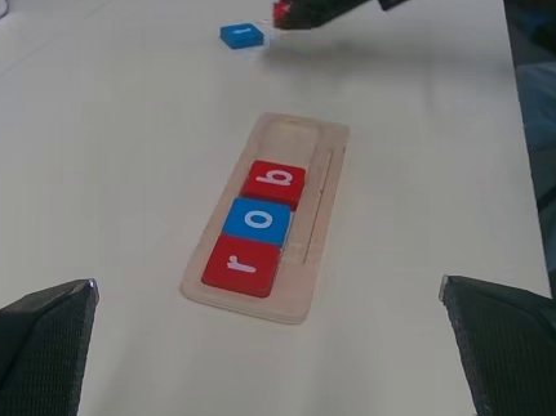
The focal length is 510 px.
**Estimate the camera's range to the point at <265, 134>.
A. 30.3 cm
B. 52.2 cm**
A

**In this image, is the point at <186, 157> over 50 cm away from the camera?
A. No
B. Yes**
A

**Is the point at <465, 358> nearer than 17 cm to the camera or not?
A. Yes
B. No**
A

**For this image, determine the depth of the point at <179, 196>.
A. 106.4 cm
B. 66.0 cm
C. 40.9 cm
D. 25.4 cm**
D

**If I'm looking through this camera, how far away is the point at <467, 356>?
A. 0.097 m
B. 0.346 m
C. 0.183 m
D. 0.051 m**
A

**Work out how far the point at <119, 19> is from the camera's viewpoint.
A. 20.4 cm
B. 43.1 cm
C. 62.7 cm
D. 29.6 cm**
B

